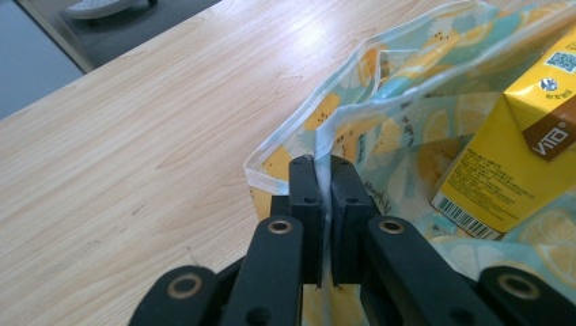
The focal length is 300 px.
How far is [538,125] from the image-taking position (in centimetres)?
11.0

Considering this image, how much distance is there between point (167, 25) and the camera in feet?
4.667

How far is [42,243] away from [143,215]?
0.271ft

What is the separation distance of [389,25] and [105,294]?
0.347 m

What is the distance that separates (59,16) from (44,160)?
1631mm

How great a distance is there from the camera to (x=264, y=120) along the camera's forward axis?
264mm

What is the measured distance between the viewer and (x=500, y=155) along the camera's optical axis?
0.131m

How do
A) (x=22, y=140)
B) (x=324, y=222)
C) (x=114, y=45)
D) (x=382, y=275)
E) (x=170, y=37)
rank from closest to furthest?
1. (x=382, y=275)
2. (x=324, y=222)
3. (x=22, y=140)
4. (x=170, y=37)
5. (x=114, y=45)

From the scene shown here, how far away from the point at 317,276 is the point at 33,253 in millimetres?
255

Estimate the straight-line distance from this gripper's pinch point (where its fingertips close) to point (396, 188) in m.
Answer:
0.106

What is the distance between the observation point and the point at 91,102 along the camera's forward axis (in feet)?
1.025

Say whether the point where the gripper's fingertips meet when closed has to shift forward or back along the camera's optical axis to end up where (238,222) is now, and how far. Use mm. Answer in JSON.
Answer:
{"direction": "forward", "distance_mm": 102}

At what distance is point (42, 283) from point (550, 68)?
1.057ft

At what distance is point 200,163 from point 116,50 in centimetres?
144.0

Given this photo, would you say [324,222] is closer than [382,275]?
No

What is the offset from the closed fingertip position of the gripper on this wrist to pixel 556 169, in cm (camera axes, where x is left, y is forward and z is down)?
(-9.6, 0.2, -0.5)

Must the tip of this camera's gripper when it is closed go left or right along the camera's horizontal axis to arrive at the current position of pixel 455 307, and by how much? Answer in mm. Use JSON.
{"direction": "right", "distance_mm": 18}

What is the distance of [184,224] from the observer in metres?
0.221

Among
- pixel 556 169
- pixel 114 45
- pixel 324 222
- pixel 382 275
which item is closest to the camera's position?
pixel 382 275

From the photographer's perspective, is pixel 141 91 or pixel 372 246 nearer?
pixel 372 246

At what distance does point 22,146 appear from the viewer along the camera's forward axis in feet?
0.958

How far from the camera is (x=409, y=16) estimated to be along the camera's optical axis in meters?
0.309

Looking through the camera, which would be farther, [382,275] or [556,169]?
[556,169]

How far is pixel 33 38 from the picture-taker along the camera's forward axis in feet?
3.234

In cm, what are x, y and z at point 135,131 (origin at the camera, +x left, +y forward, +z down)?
(14.6, 28.0, -3.1)

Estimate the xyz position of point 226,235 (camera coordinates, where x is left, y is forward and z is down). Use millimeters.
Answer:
(44, 212, 52)

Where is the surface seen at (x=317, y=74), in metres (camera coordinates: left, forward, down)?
(-0.028, 0.285, -0.086)
